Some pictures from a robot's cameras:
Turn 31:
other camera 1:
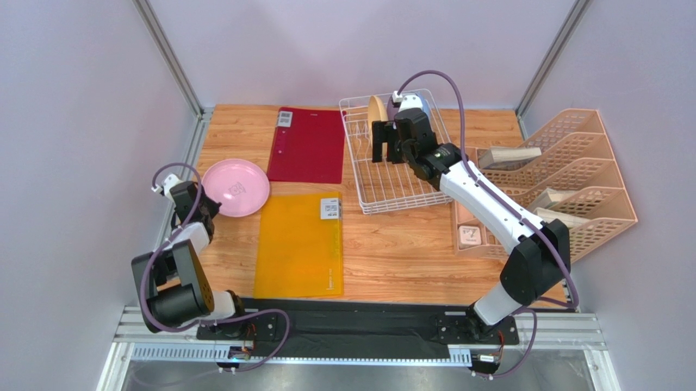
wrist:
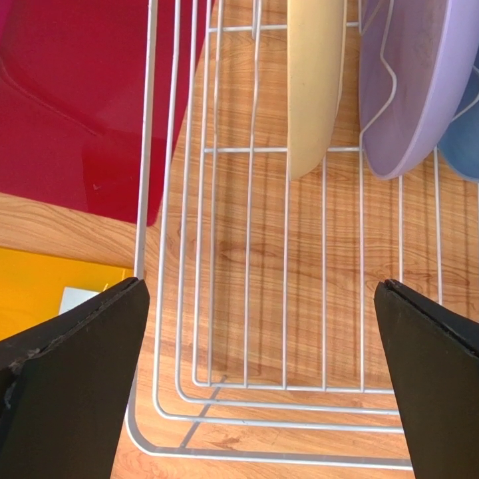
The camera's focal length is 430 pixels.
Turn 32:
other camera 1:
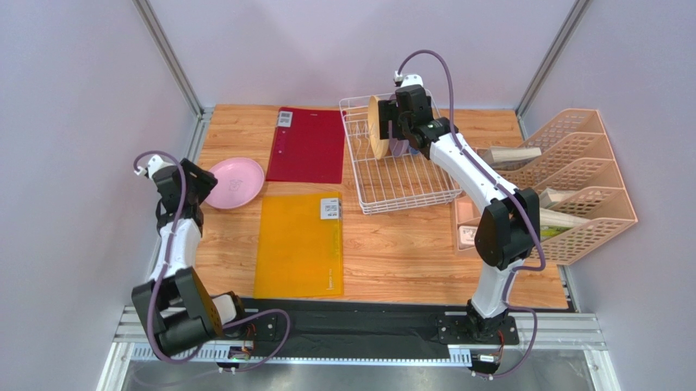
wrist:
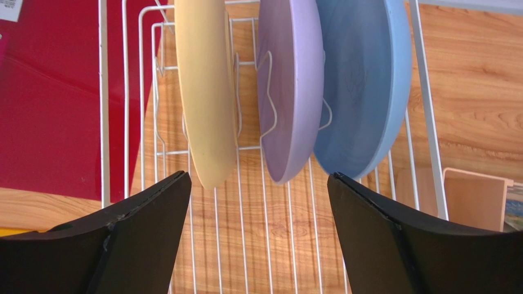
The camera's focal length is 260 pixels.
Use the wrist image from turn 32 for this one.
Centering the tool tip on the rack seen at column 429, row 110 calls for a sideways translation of one hundred sixty-two millimetres right.
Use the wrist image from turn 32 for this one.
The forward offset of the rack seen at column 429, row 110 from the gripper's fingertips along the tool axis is one hundred two millimetres.
